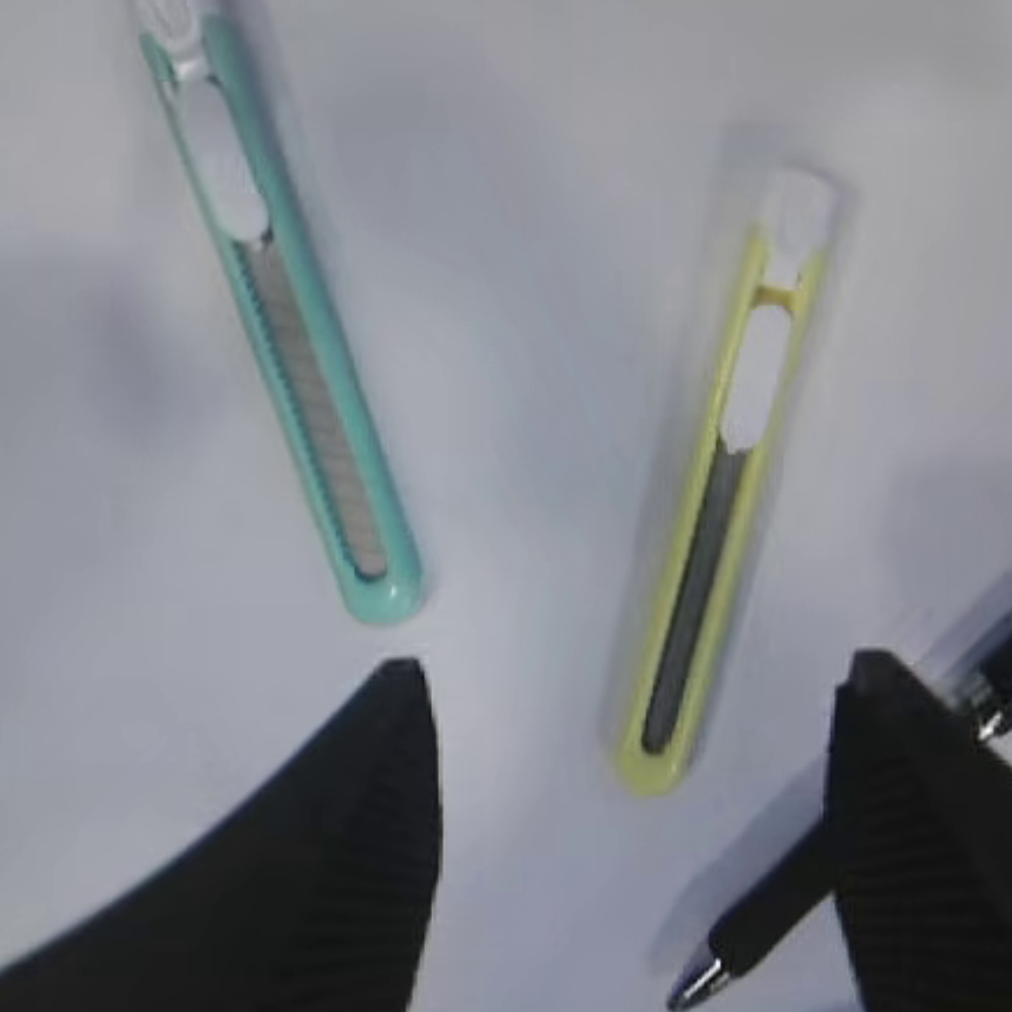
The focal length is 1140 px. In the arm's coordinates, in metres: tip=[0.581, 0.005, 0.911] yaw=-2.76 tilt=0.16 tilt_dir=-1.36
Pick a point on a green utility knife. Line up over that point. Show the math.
Green utility knife: pixel (273, 285)
Where the gripper would land: (602, 422)
Offset right in the image ~ -0.062 m
Offset up in the image ~ 0.028 m
Image right, in the arm's axes = (cos(yaw), sin(yaw)) = (cos(-2.76), sin(-2.76)) = (-0.928, -0.372)
Image up, in the arm's axes = (-sin(yaw), cos(yaw)) = (0.372, -0.928)
Move = offset right * image right + offset up * image up = -0.062 * (-0.928, -0.372) + 0.028 * (0.372, -0.928) = (0.068, -0.003) m
New position = tip + move = (0.581, 0.005) + (0.068, -0.003) = (0.649, 0.002) m
Length of the move = sqrt(0.068**2 + (-0.003)**2) = 0.068 m
Lined up to begin with (within 0.02 m)? 0.068 >= 0.02, so no
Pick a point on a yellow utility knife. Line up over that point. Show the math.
Yellow utility knife: pixel (719, 483)
Where the gripper would land: (602, 422)
Offset right in the image ~ 0.023 m
Offset up in the image ~ -0.010 m
Image right, in the arm's axes = (cos(yaw), sin(yaw)) = (cos(-2.76), sin(-2.76)) = (-0.928, -0.372)
Image up, in the arm's axes = (-sin(yaw), cos(yaw)) = (0.372, -0.928)
Move = offset right * image right + offset up * image up = 0.023 * (-0.928, -0.372) + (-0.010) * (0.372, -0.928) = (-0.025, 0.001) m
New position = tip + move = (0.581, 0.005) + (-0.025, 0.001) = (0.556, 0.006) m
Length of the move = sqrt((-0.025)**2 + 0.001**2) = 0.025 m
Lined up to begin with (within 0.02 m)? 0.025 >= 0.02, so no
